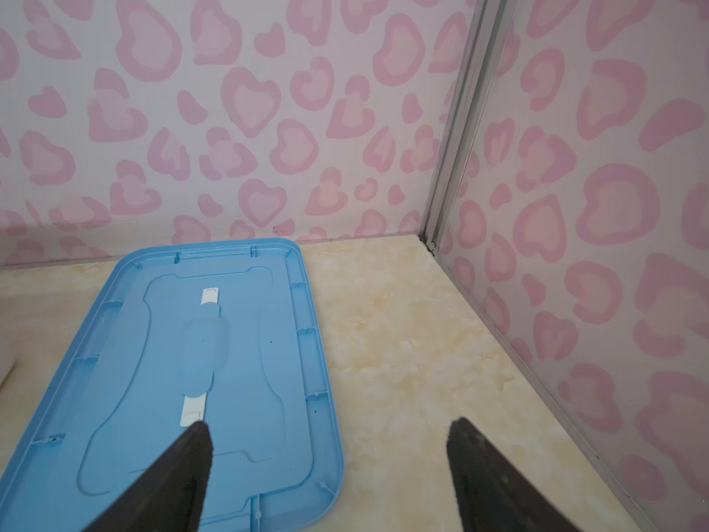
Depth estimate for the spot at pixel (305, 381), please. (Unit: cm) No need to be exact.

28 cm.

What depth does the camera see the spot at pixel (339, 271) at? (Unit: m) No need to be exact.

0.43 m.

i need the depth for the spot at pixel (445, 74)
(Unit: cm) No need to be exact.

43 cm.

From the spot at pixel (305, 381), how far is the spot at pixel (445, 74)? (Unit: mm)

417 mm.

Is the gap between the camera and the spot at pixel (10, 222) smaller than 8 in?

No.

